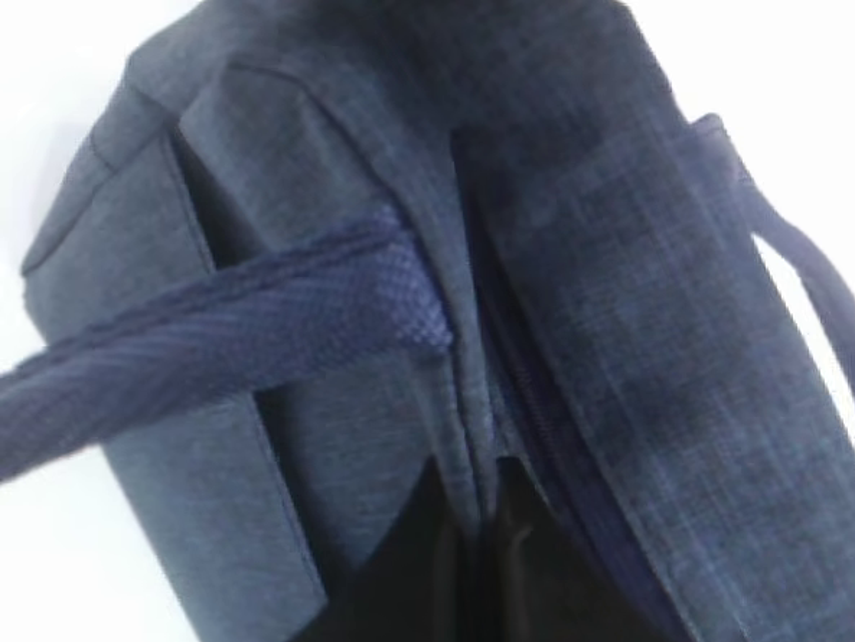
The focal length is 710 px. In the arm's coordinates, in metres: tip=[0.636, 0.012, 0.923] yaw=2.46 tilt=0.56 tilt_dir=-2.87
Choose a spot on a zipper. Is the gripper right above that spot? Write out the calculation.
Zipper: pixel (526, 419)
Where the gripper would land: (325, 446)
Error right in the picture ≈ 0.015 m
Error up in the picture ≈ 0.018 m
Picture right, in the arm's axes = (cos(yaw), sin(yaw)) = (cos(2.46), sin(2.46)) = (-0.777, 0.630)
Picture up, in the arm's axes = (-sin(yaw), cos(yaw)) = (-0.630, -0.777)
Move = error right · picture right + error up · picture up = 0.015 · (-0.777, 0.630) + 0.018 · (-0.630, -0.777) = (-0.023, -0.005) m
Target = tip + move = (0.636, 0.012) + (-0.023, -0.005) = (0.613, 0.007) m
Length of the move = √((-0.023)² + (-0.005)²) = 0.024 m
Lined up (within 0.02 m)? 0.024 ≥ 0.02, so no
